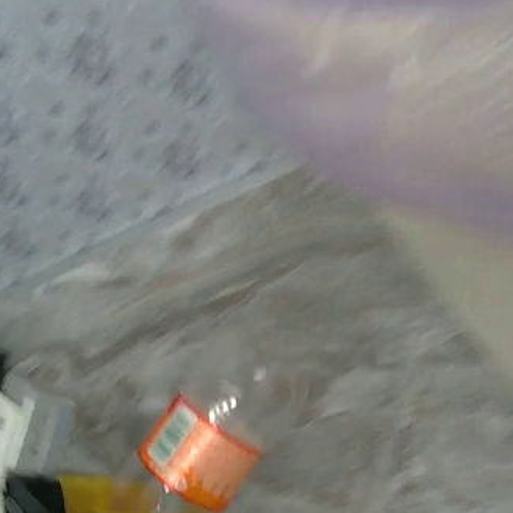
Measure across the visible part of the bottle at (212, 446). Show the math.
Actual span ≈ 5.4 cm
Opposite edges: (164, 413), (249, 471)
Apparent span = √((249 − 164)² + (471 − 413)²) = 103 px
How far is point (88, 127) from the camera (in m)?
0.569
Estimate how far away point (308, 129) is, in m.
0.151
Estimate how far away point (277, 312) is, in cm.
49.3
